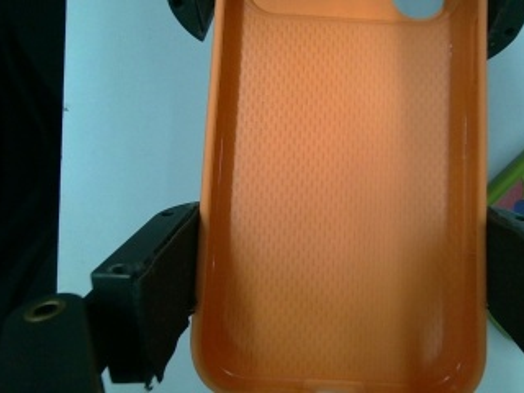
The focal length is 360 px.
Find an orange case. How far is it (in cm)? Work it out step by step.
Position in the image: (343, 307)
Edges: (203, 194), (483, 197)
Size in the image = √((483 - 203)² + (197 - 194)²) = 280 px
Physical size ≈ 6.6 cm
Depth = focal length × physical size / size in the image = 360 × 6.6 / 280 = 8.5 cm
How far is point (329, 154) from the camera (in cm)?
8.9
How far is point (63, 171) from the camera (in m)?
0.175
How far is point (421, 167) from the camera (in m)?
0.090
